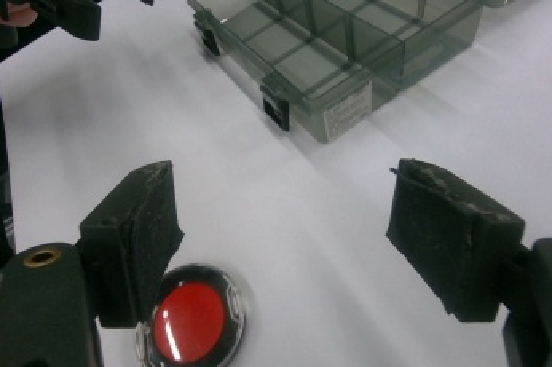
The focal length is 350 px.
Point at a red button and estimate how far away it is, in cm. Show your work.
Location: (190, 311)
Edge pixels: (160, 352), (218, 294)
Span in pixels = sqrt((218 - 160)**2 + (352 - 294)**2) = 82 px
True span ~ 3.9 cm
Depth = focal length * true span / span in pixels = 350 * 3.9 / 82 = 16.6 cm
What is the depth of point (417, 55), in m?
0.205
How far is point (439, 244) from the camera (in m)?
0.081
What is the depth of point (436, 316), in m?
0.153
